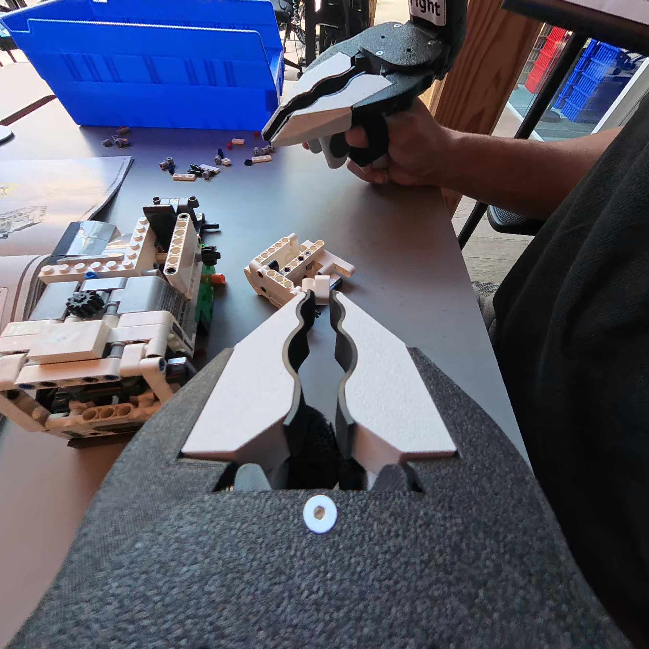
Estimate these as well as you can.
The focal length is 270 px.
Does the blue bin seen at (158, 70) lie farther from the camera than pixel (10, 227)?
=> yes
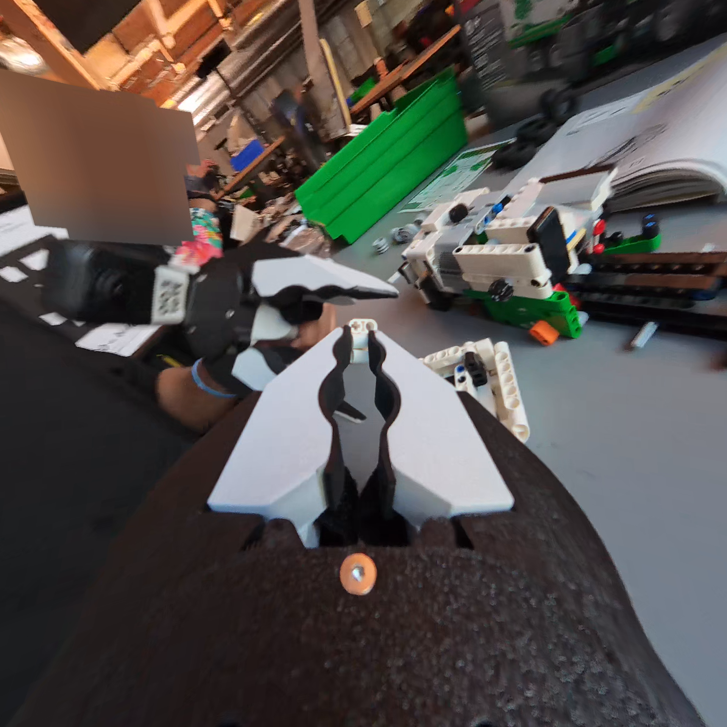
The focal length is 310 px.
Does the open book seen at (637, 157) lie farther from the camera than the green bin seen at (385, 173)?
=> no
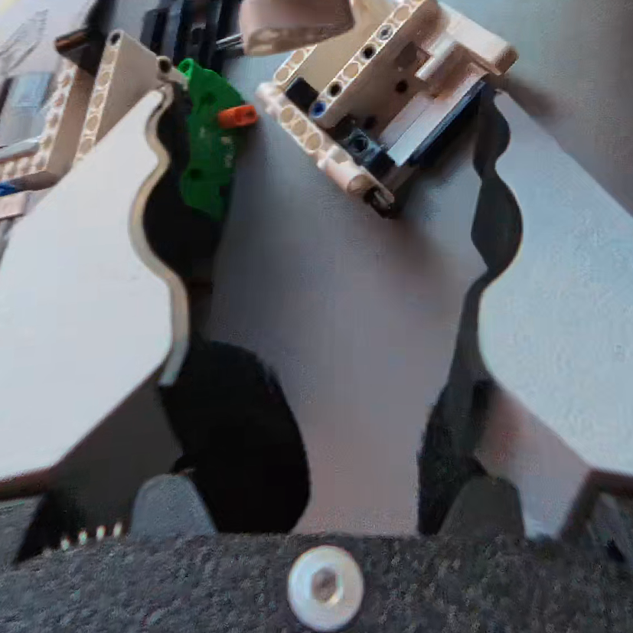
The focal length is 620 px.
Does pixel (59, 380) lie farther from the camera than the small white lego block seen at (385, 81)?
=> no
